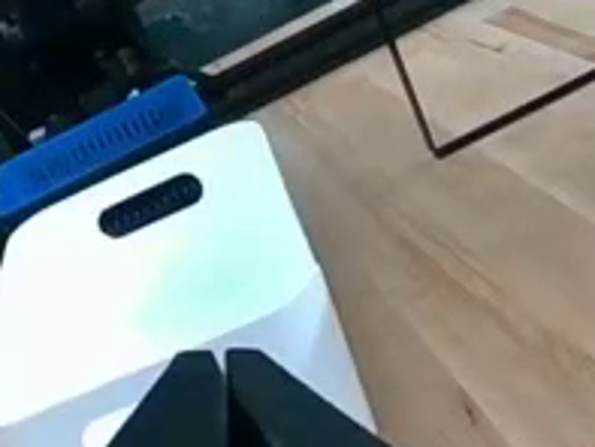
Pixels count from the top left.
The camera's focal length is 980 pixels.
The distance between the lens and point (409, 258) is 488 mm.
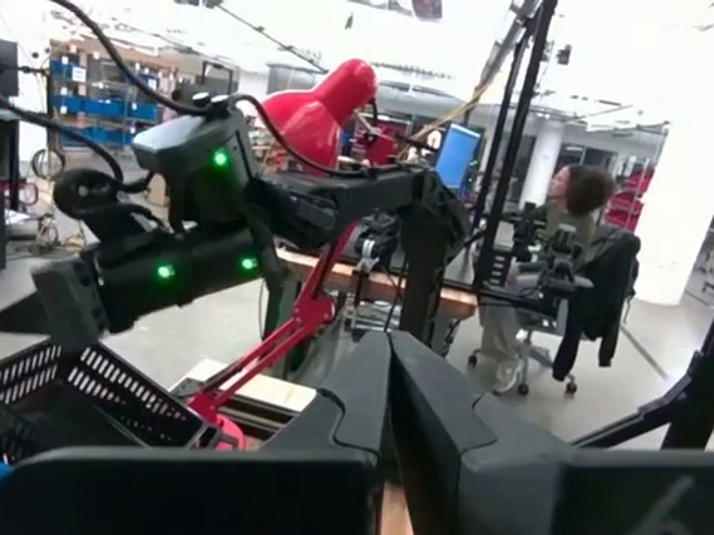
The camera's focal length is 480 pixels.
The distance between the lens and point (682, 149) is 4499 mm.
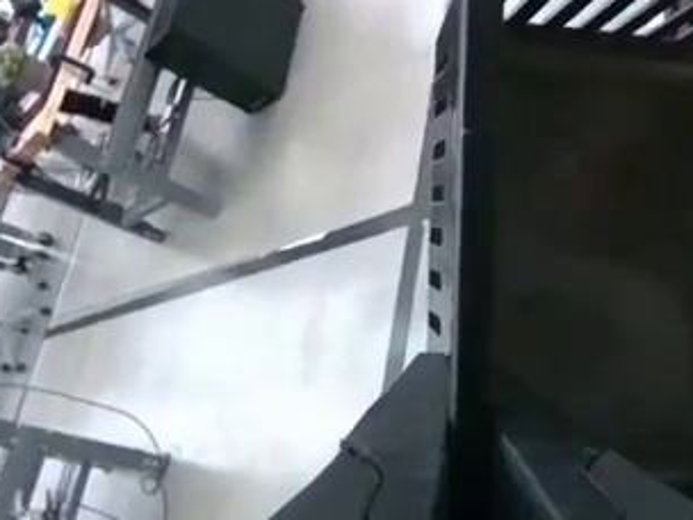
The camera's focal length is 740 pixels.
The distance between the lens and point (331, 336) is 2390 mm.
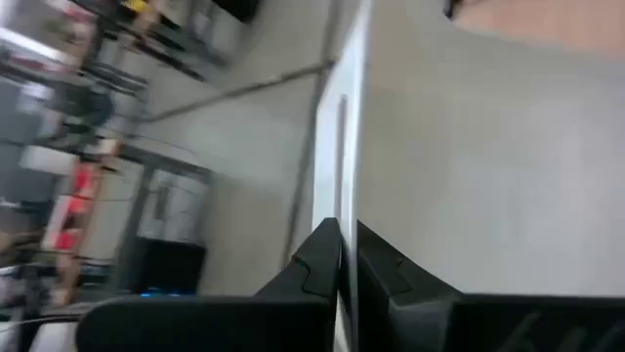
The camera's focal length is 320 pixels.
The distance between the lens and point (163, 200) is 2838 mm.
